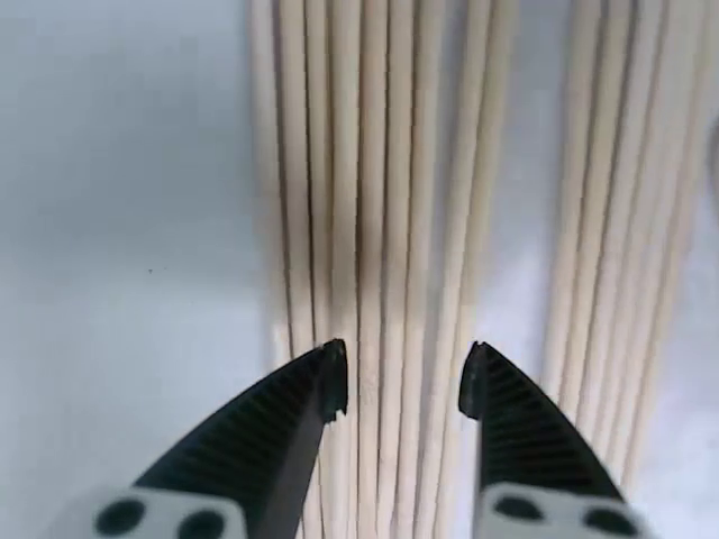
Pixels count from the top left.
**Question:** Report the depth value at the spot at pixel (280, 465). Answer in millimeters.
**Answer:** 87 mm

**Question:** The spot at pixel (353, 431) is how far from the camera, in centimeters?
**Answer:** 17.0 cm

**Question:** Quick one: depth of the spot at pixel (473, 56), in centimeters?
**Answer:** 14.1 cm

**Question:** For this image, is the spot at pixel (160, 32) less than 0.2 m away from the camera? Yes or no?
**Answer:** yes

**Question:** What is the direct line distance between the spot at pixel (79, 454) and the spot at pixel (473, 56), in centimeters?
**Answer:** 16.9 cm

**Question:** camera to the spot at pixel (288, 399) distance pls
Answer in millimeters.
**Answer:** 105 mm

